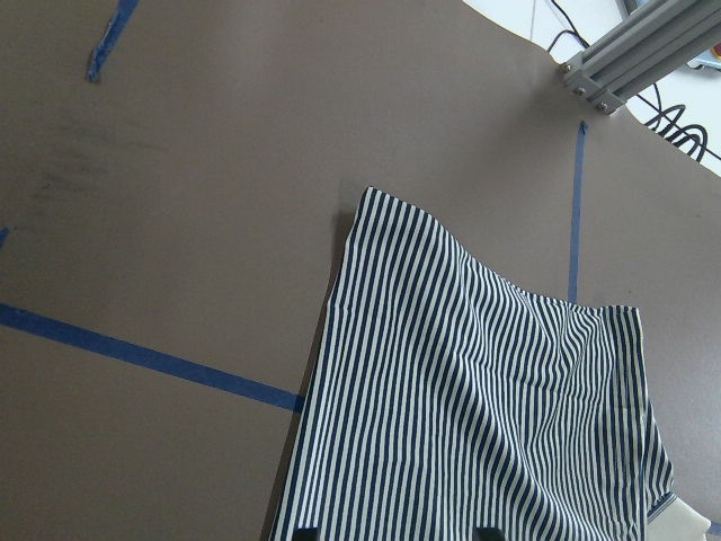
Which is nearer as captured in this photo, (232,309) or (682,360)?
(232,309)

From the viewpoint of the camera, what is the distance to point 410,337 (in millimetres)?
364

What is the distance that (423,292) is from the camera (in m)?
0.366

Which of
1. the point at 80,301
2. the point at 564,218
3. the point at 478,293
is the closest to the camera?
the point at 80,301

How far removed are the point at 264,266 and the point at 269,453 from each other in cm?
11.2

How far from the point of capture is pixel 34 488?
0.245m

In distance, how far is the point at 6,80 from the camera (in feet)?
0.956

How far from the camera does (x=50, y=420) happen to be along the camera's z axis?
10.08 inches

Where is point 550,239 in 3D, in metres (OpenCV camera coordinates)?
(0.166, -0.030, 0.461)

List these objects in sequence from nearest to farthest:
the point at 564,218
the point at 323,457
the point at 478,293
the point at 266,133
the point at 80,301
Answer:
the point at 80,301 → the point at 323,457 → the point at 266,133 → the point at 478,293 → the point at 564,218

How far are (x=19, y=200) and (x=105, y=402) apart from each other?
0.117 metres

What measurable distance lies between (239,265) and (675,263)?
451 millimetres

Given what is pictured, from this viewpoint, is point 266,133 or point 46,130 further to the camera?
point 266,133

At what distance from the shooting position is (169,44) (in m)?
0.344

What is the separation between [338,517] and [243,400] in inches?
3.46

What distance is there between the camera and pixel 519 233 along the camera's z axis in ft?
1.461

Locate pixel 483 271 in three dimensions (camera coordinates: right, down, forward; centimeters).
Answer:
(9.5, -0.2, 40.4)

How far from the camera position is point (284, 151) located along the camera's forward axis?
0.362 meters

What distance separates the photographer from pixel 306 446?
0.307 m

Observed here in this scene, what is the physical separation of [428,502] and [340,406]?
0.082m

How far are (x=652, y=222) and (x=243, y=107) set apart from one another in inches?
16.73

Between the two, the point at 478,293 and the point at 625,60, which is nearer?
the point at 478,293

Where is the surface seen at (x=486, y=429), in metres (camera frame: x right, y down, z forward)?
(0.085, 0.107, 0.358)
